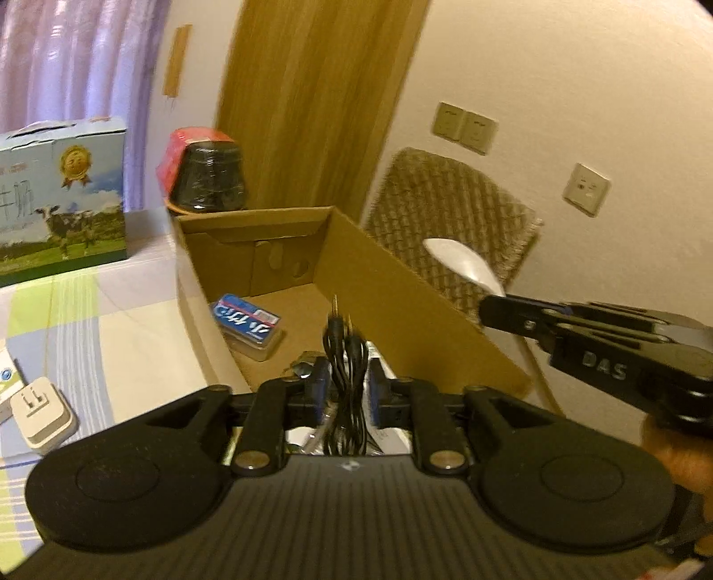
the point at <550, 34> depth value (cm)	50
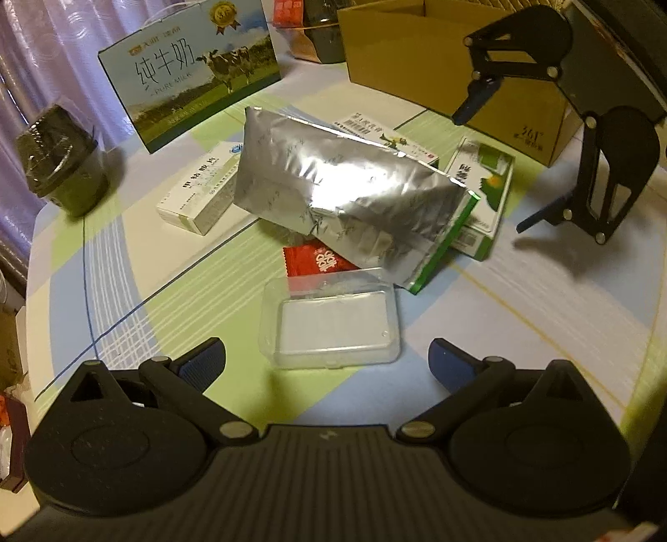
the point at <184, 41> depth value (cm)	35
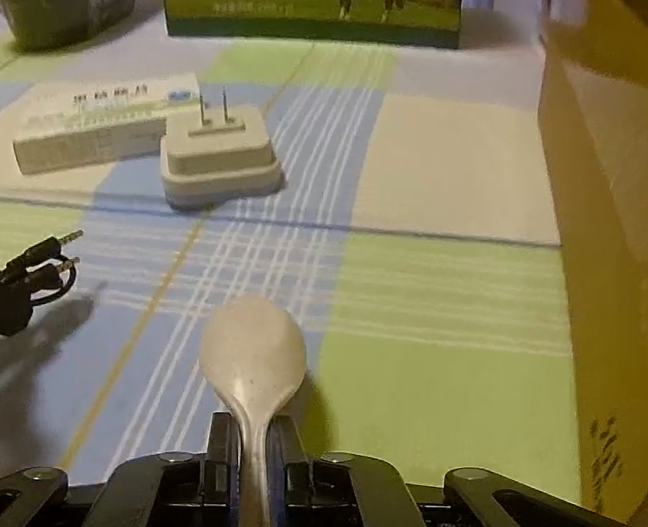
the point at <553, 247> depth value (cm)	30
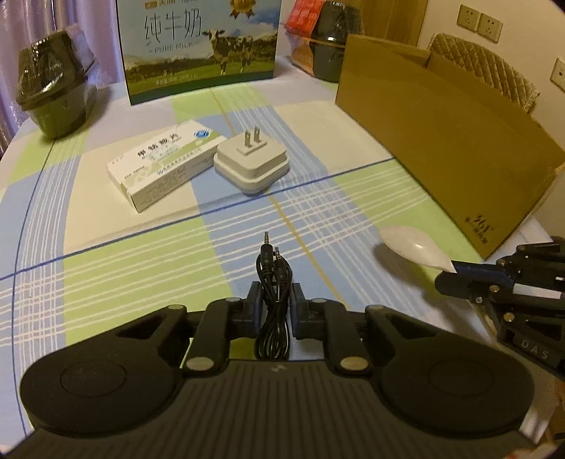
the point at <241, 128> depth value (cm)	34
